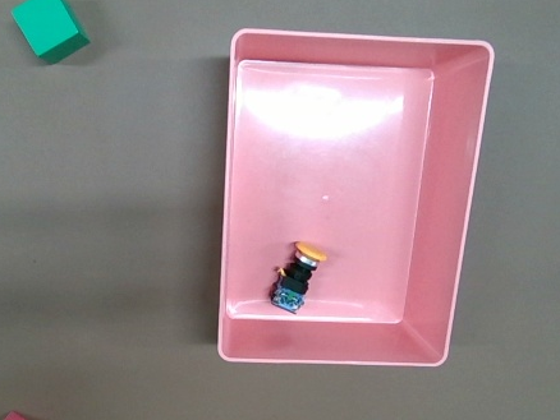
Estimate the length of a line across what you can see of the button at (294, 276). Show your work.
Actual span ≈ 8.0 cm
Edge pixels: (281, 308), (309, 245)
Span in the image = √((309 - 281)² + (308 - 245)²) = 69 px
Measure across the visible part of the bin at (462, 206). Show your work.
Actual span ≈ 32.6 cm
Edge pixels: (345, 363), (362, 36)
Span in the image = √((362 - 345)² + (363 - 36)²) = 327 px
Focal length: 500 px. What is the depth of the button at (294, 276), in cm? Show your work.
Depth = focal length × actual span / span in the image = 500 × 8.0 / 69 = 58.0 cm
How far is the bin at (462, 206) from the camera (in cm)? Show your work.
Depth = focal length × actual span / span in the image = 500 × 32.6 / 327 = 49.8 cm
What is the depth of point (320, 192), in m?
0.57
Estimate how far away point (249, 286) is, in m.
0.60
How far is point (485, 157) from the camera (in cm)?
56.5
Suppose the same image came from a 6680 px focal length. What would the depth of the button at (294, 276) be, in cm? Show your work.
Depth = focal length × actual span / span in the image = 6680 × 8.0 / 69 = 774.5 cm
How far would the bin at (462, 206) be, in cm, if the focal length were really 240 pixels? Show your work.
Depth = focal length × actual span / span in the image = 240 × 32.6 / 327 = 23.9 cm
